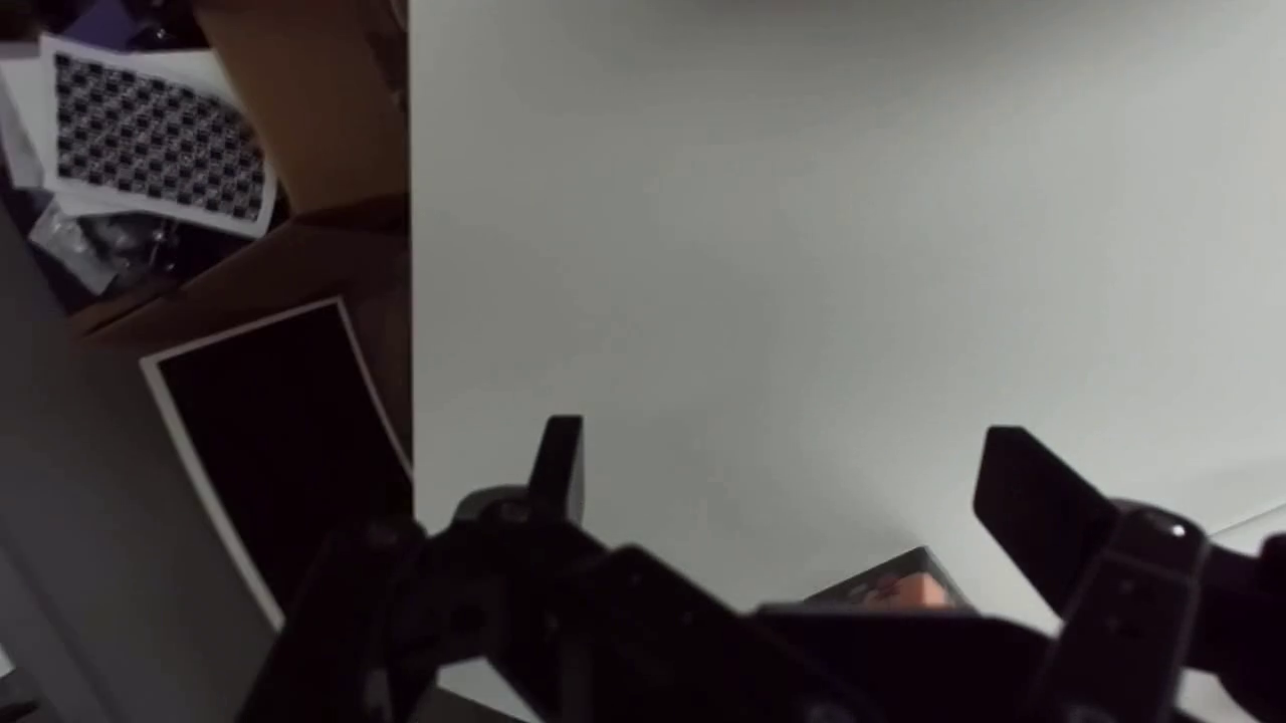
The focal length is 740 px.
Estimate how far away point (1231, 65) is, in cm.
43.6
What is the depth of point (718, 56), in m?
0.528
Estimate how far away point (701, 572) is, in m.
0.671
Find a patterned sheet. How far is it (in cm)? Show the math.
Pixel: (161, 141)
Opposite edges: (135, 208), (169, 76)
Span in pixels = sqrt((169 - 135)**2 + (208 - 76)**2) = 136 px
Real span ~ 20.4 cm
Depth = focal length * real span / span in pixels = 740 * 20.4 / 136 = 111.0 cm
